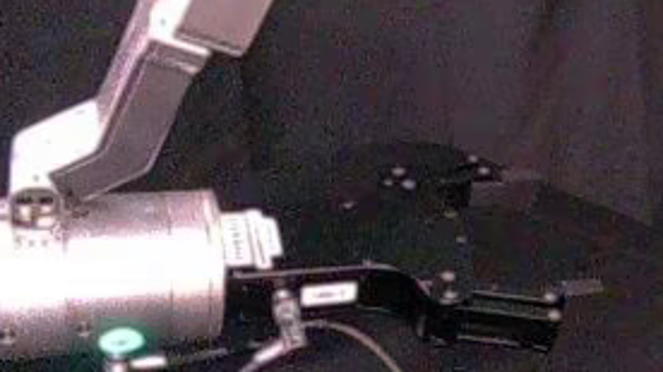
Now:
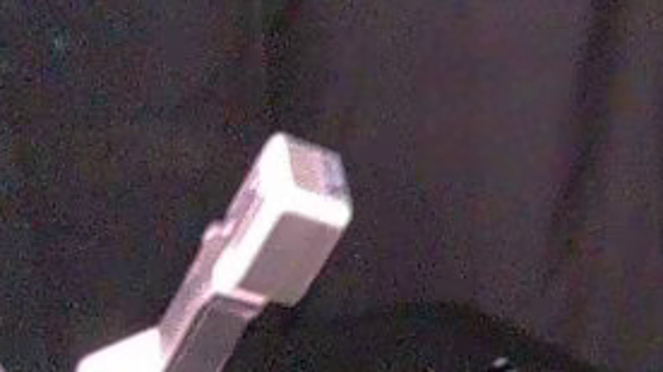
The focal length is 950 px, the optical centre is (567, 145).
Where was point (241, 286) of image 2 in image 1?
[180, 32]
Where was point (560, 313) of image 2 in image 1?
[537, 146]
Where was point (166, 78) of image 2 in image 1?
out of view
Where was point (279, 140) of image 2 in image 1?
out of view
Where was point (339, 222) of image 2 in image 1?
out of view
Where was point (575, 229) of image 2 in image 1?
[550, 60]
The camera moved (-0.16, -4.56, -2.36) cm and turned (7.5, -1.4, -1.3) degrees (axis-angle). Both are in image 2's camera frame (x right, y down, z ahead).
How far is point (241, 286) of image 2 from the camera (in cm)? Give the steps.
Same point in image 1: (180, 32)
Lens distortion: small
Corrected for the turn = (180, 32) rotated by (-7.5, 1.4, 1.3) degrees = (211, 149)
Parallax in y = 149 - 286 = -137 px
Pixels from centre = 149 - 145 = 4 px
Depth = (focal length * move down - pixels from centre * move ahead) / parallax = (950 * (-4.56) - 4 * (-2.36)) / (-137) = (-4332 - (-9.44)) / (-137) = -4322.56 / (-137) = 31.6 cm
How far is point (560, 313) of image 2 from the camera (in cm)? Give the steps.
Same point in image 1: (537, 146)
Lens distortion: small
Corrected for the turn = (537, 146) rotated by (-7.5, 1.4, 1.3) degrees = (559, 271)
Parallax in y = 271 - 313 = -42 px
Pixels from centre = 271 - 145 = 126 px
Depth = (focal length * move down - pixels from centre * move ahead) / parallax = (950 * (-4.56) - 126 * (-2.36)) / (-42) = (-4332 - (-297.36)) / (-42) = -4034.64 / (-42) = 96.1 cm
